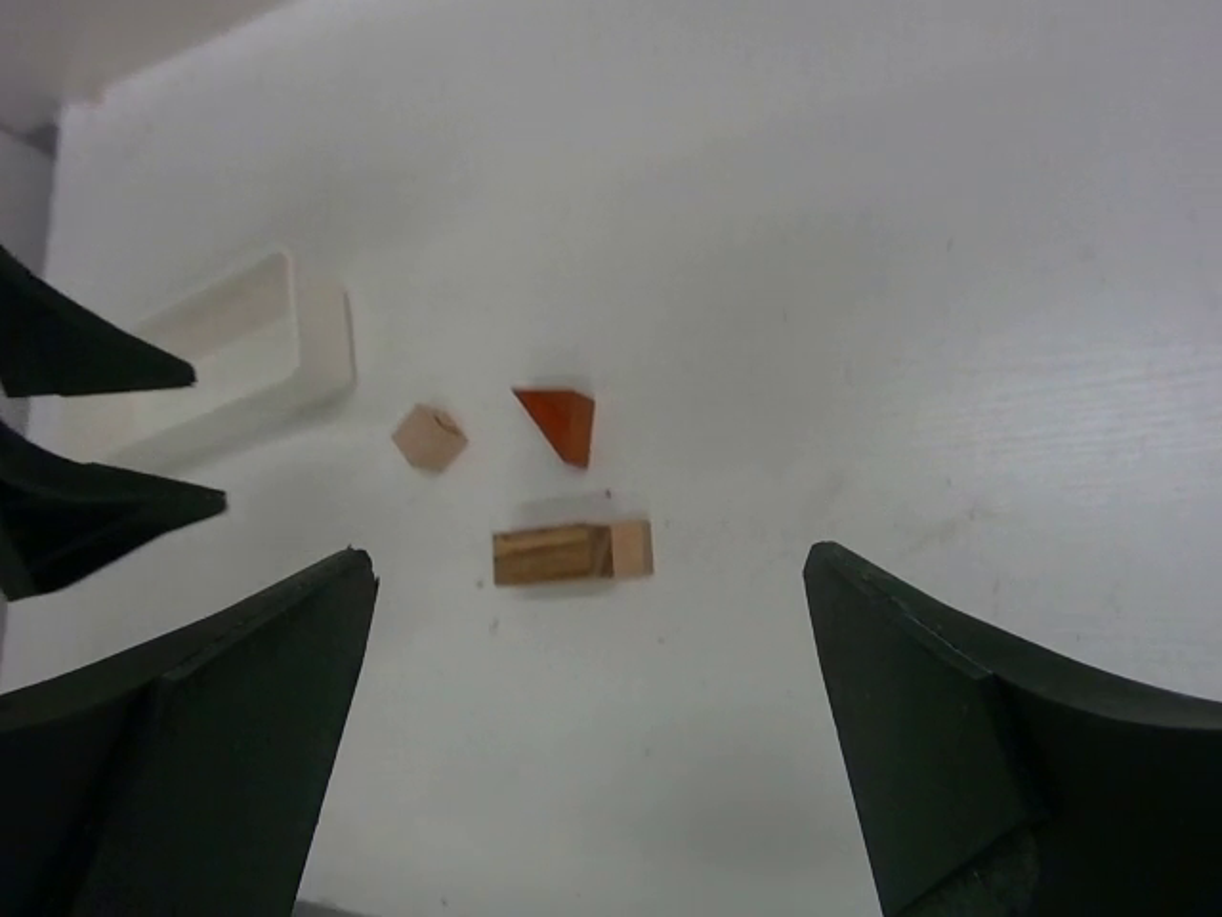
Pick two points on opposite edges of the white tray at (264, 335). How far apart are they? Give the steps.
Physical span ~ 10.4 cm
Opposite edges: (170, 310), (234, 438)
Span in the image = sqrt((234 - 170)**2 + (438 - 310)**2) = 143 px
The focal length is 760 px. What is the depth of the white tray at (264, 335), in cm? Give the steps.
Depth = focal length * physical span / span in the image = 760 * 10.4 / 143 = 55.3 cm
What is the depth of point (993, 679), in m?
0.080
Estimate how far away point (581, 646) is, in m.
0.431
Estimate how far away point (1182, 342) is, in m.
0.326
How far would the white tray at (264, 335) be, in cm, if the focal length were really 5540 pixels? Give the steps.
Depth = focal length * physical span / span in the image = 5540 * 10.4 / 143 = 402.9 cm
